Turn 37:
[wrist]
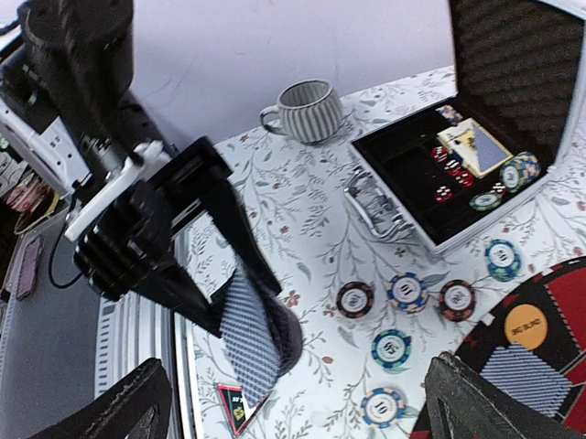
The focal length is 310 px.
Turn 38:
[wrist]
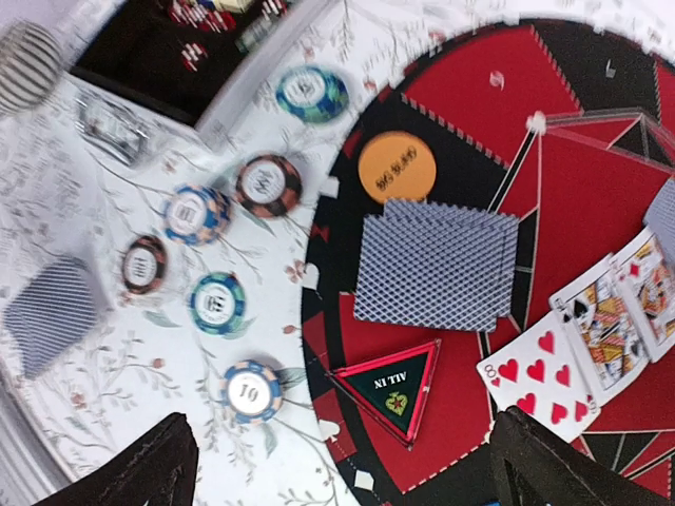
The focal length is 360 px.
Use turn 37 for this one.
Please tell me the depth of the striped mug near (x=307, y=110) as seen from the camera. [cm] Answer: 42.9 cm.
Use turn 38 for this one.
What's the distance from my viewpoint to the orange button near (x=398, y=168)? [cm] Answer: 21.8 cm.
